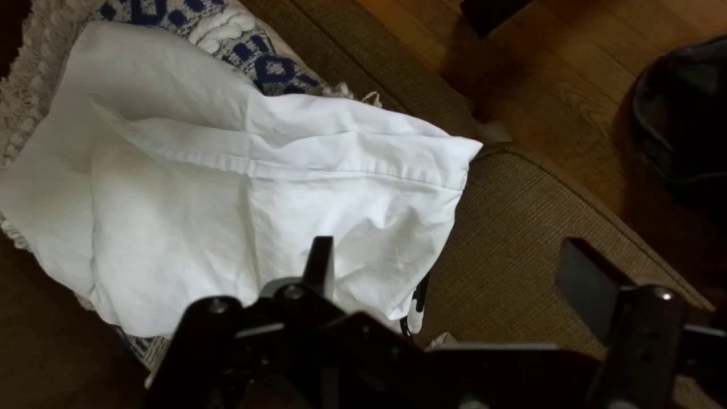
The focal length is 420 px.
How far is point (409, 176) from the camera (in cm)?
29.2
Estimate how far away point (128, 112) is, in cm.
32.9
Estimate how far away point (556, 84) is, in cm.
78.7
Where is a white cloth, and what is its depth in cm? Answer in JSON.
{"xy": [187, 227], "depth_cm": 34.7}
